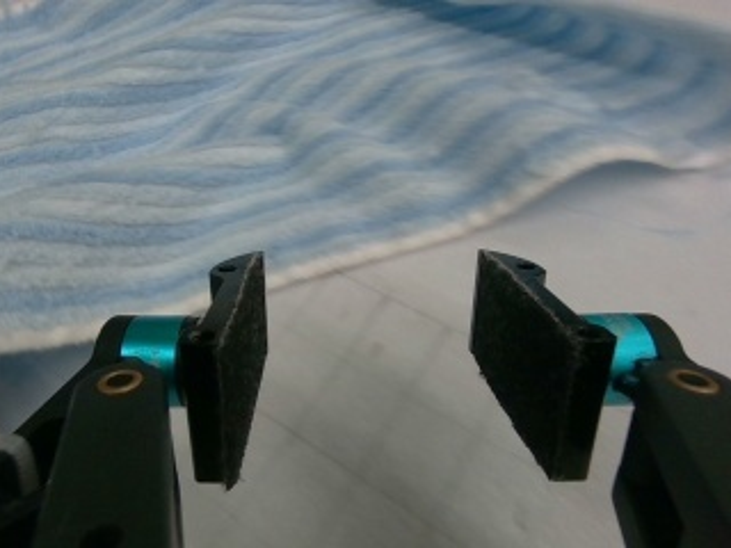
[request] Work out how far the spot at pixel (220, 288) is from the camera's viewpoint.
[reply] about 8.5 cm
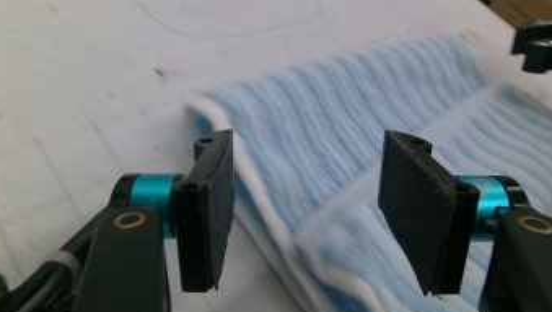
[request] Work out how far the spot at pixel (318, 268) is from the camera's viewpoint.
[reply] about 12.4 cm
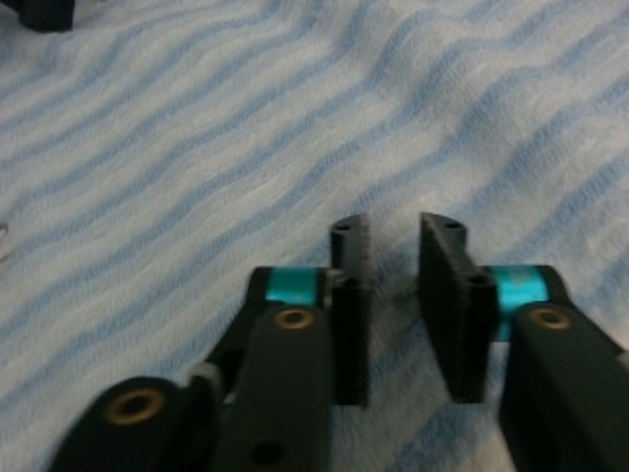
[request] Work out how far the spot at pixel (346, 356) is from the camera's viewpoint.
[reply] about 7.7 cm
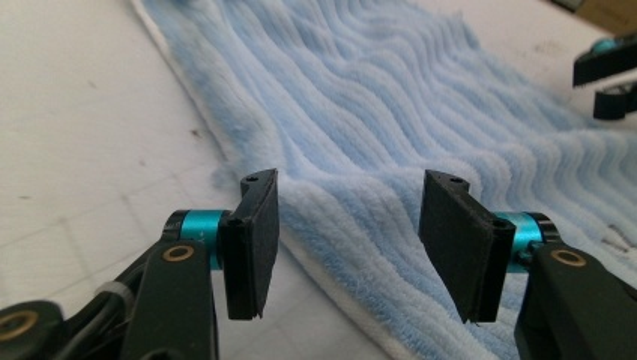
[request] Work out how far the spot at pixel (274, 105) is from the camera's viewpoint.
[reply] about 17.4 cm
